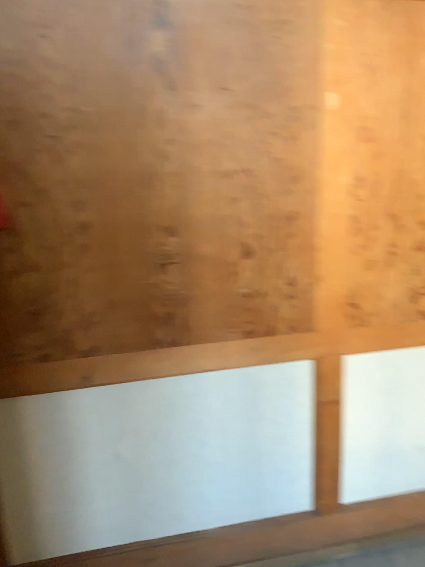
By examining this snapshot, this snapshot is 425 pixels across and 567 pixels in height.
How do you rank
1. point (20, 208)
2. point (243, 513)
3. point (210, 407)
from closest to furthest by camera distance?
point (20, 208), point (210, 407), point (243, 513)

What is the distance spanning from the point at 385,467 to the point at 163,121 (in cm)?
162

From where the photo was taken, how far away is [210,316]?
1632 mm

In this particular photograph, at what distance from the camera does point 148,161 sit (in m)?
1.48

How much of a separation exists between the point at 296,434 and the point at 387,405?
395mm

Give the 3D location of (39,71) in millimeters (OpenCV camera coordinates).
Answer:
(-496, -595, 1361)

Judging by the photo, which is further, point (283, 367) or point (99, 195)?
point (283, 367)

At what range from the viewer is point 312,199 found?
1.62 metres

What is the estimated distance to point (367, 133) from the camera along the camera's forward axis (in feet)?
5.29

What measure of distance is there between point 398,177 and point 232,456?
3.93 feet

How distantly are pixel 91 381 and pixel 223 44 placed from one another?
3.81 ft

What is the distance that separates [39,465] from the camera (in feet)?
5.39

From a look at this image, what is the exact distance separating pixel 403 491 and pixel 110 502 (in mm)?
1217

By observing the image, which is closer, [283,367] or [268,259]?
[268,259]

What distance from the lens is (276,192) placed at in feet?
5.19

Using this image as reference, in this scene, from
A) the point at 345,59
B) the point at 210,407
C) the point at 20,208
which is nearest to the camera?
the point at 20,208

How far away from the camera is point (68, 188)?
1.44m

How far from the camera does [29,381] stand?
1546 millimetres

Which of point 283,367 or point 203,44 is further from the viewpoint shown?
point 283,367

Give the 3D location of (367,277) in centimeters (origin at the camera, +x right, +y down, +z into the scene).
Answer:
(57, 0, 173)

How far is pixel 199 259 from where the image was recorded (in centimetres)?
158

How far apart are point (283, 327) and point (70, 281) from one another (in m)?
0.75

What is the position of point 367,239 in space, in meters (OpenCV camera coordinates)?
(0.56, -0.14, 1.70)
